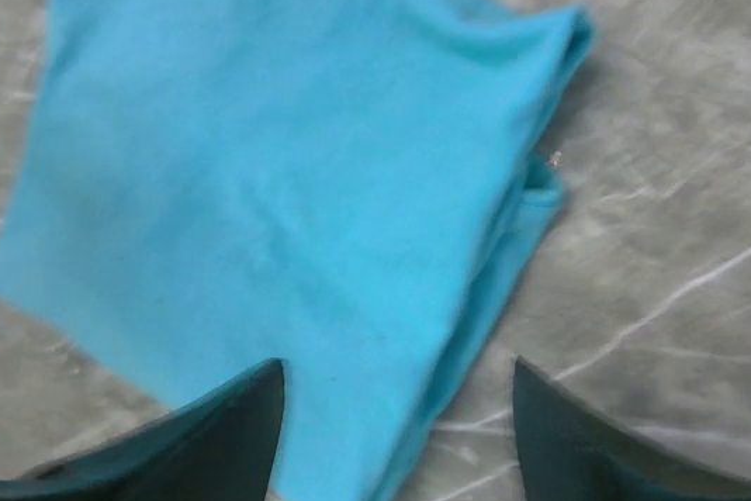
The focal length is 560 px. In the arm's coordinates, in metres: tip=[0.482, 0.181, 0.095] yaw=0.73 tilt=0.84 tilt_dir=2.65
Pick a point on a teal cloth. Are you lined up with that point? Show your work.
Teal cloth: at (281, 165)
Spot straight below the gripper: (465, 336)
Offset right in the image ≈ -0.078 m
Offset up in the image ≈ 0.067 m
Image right, in the arm's axes = (cos(yaw), sin(yaw)) = (cos(0.73), sin(0.73)) = (0.745, 0.667)
Image up, in the arm's axes = (-sin(yaw), cos(yaw)) = (-0.667, 0.745)
Move = offset right * image right + offset up * image up = -0.078 * (0.745, 0.667) + 0.067 * (-0.667, 0.745) = (-0.103, -0.002) m
Goal = tip + move = (0.482, 0.181) + (-0.103, -0.002) = (0.379, 0.179) m
Length of the move = sqrt((-0.103)^2 + (-0.002)^2) = 0.103 m
Lined up (within 0.02 m)? 0.103 >= 0.02, so no
